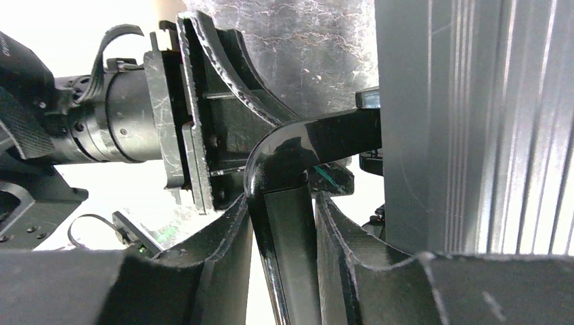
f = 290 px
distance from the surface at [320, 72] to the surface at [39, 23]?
0.449 m

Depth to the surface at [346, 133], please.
0.118 m

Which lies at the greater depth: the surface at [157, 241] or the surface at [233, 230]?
The surface at [157, 241]

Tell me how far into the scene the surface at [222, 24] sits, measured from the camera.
0.230 m

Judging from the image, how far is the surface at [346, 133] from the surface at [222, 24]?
0.166 m

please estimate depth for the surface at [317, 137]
0.117 m

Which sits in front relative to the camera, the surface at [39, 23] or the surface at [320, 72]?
The surface at [320, 72]

